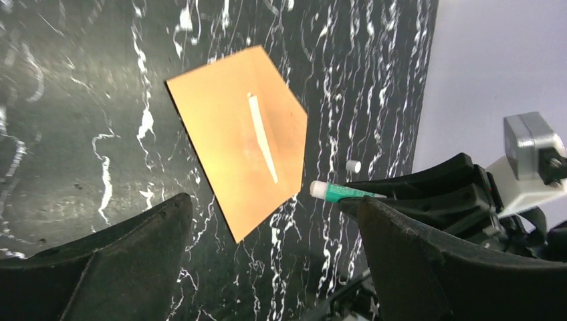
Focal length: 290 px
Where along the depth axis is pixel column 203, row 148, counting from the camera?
About 32.1 centimetres.
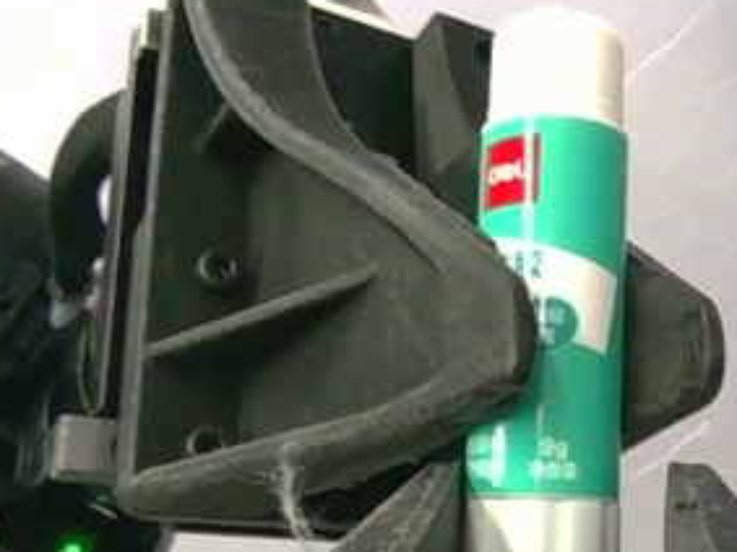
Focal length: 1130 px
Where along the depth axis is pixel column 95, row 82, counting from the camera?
About 62.9 centimetres.
